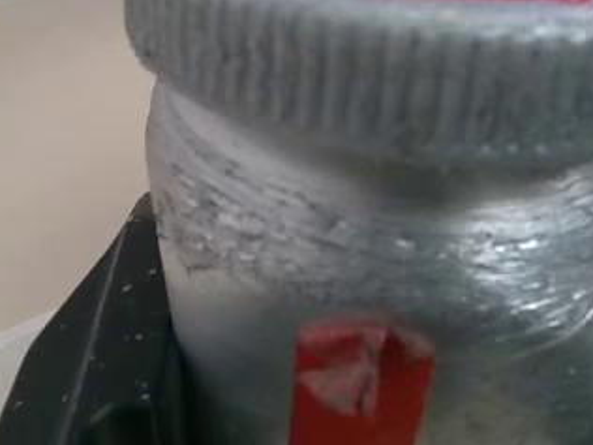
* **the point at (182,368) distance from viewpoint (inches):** 3
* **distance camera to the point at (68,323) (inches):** 3
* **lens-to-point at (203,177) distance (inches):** 2
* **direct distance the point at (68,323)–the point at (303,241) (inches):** 1
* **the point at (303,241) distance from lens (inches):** 2
